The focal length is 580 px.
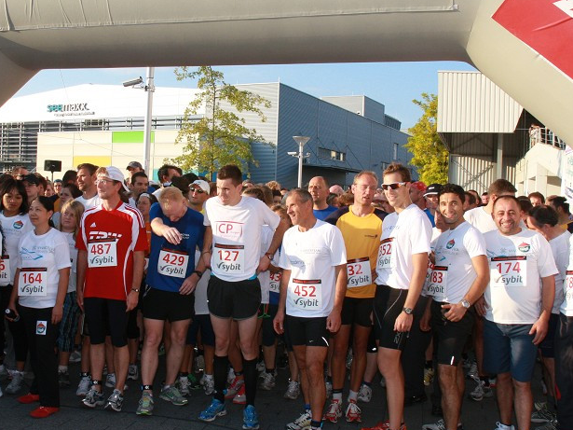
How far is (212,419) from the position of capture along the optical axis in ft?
14.4

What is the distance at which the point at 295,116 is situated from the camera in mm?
40444

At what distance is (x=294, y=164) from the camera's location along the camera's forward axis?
133 feet

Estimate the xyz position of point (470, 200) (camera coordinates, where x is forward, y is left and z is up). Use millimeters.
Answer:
(6418, -1981, 164)

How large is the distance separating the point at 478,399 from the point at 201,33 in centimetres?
405

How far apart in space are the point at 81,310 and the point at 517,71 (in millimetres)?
4057

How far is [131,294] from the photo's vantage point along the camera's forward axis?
454 centimetres

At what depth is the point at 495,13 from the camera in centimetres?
445

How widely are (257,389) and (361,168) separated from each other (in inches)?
1944

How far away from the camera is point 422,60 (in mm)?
5171

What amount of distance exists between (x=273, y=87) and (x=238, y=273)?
3460cm

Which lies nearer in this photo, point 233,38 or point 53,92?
point 233,38

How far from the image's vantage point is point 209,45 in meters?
5.29

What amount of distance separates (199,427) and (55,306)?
142 cm

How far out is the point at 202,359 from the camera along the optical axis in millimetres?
5720

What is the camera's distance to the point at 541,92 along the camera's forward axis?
4.46 m

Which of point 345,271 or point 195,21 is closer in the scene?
point 345,271

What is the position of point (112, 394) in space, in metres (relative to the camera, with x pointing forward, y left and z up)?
(4.59, 1.38, -1.42)

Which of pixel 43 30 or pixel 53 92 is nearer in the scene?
pixel 43 30

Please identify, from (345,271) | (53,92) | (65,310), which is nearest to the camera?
(345,271)

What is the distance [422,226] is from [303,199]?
32.8 inches

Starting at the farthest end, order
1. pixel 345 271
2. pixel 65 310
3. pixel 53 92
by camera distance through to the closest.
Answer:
pixel 53 92 > pixel 65 310 > pixel 345 271

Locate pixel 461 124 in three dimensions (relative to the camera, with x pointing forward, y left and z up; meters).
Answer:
(20.57, -6.06, 3.15)
